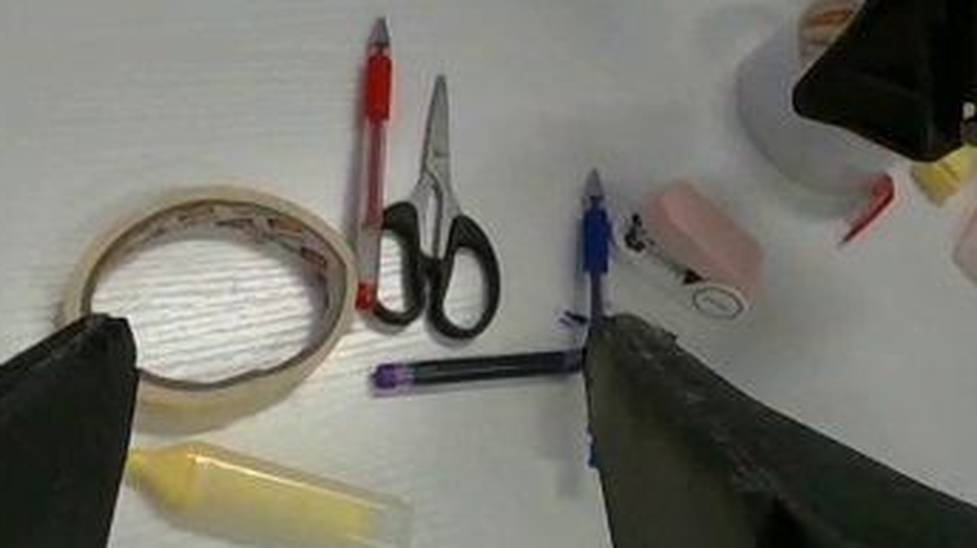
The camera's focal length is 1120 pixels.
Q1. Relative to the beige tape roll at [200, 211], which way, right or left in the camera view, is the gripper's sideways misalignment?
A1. right

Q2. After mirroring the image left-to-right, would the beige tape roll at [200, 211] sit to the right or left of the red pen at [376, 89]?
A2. right

